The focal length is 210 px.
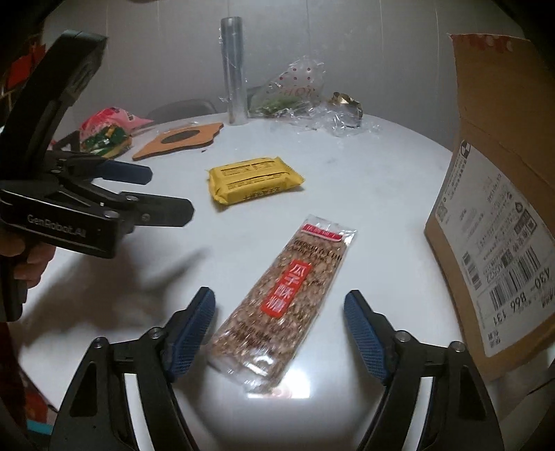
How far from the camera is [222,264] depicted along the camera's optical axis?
154mm

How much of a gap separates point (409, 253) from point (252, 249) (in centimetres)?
13.2

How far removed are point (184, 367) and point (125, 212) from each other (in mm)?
75

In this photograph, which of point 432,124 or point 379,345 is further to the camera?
point 432,124

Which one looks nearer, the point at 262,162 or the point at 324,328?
the point at 324,328

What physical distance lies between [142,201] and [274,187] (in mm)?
139

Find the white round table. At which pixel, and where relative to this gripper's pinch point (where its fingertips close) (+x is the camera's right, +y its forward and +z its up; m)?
(375,180), offset (0.125, 0.117, 0.108)

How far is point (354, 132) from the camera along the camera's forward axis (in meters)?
0.407

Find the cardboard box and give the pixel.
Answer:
(493, 194)

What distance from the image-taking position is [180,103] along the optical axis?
2.551ft

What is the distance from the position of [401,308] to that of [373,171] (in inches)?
8.32

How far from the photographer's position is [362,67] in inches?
31.27

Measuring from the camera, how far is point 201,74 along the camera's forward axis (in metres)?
0.829

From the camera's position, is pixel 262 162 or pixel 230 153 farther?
pixel 230 153

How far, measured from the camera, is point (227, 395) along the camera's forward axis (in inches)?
3.40

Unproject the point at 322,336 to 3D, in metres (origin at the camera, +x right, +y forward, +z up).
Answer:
(0.026, 0.111, -0.057)

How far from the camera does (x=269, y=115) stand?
1.700 feet

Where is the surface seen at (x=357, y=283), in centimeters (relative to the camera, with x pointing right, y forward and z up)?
(5.6, 13.8, -3.2)

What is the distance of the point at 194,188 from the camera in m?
0.241
